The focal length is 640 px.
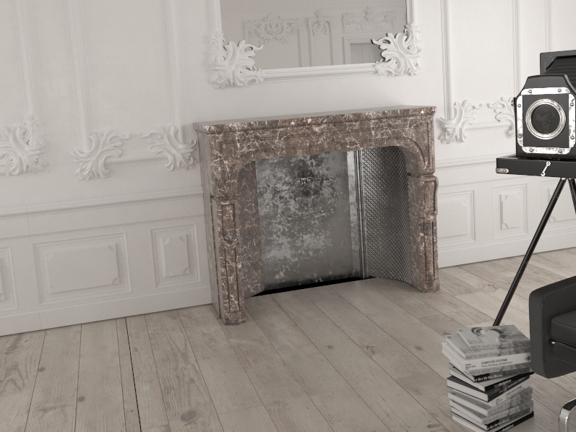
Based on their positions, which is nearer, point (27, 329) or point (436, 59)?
point (27, 329)

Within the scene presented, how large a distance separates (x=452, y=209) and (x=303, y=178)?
1.17m

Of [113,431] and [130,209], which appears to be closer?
[113,431]

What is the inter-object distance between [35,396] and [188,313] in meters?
1.23

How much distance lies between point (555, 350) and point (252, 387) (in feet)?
4.62

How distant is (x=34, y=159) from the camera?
3.87 meters

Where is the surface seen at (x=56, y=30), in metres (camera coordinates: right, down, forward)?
(-1.43, -1.14, 3.81)

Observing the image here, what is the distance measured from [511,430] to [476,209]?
2442 mm

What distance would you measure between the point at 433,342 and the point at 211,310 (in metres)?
1.49

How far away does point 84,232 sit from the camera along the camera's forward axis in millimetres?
4074

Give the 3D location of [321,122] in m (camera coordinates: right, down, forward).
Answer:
(0.21, -0.58, 3.92)

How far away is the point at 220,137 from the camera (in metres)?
3.76

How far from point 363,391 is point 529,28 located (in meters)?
3.15

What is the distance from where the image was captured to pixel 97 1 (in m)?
3.85

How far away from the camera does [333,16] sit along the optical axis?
4.31m

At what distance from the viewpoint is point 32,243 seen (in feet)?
13.1

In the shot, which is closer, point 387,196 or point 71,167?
point 71,167

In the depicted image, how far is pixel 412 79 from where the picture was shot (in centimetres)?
456

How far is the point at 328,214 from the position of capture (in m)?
4.67

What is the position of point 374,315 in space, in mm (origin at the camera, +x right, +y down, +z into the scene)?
(534, 609, 4017)

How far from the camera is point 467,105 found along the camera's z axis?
4.71 m

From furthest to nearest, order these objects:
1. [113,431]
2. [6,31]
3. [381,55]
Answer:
[381,55], [6,31], [113,431]

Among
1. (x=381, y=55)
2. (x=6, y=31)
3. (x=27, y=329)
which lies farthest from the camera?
(x=381, y=55)
